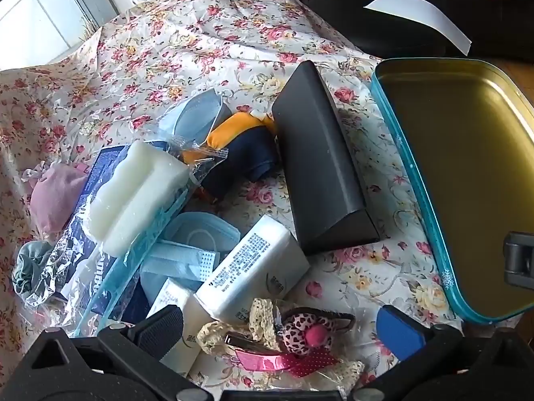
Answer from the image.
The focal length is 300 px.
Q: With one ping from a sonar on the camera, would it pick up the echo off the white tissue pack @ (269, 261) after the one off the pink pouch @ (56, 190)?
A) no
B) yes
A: A
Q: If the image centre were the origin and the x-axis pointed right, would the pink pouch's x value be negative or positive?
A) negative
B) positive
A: A
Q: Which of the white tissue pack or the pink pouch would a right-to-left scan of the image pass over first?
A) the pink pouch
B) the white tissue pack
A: B
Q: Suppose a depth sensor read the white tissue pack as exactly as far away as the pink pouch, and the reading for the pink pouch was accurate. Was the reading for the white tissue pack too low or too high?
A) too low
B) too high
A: B
